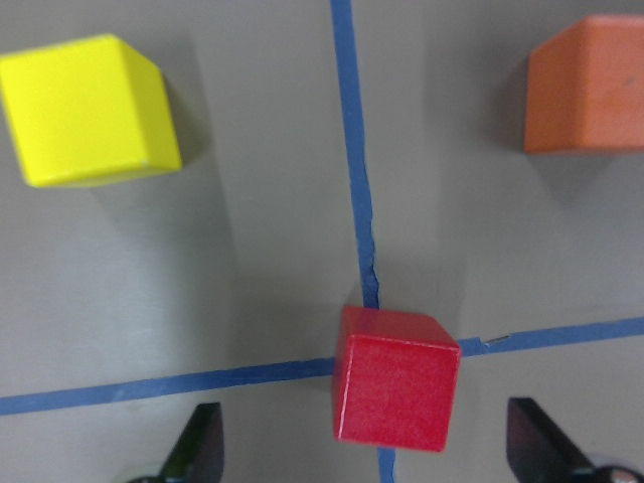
Relative to the hand, does the red block at pixel column 396, row 357 fall on the left or right? Use a full sentence. Horizontally, the red block at pixel column 396, row 357 is offset from the gripper to the right.
how much further does the gripper need to advance to be level with the red block at pixel column 396, row 357
Use inches. Use a full sentence. The red block at pixel column 396, row 357 lies ahead of the gripper tips, along the gripper axis, by 1.5 inches.
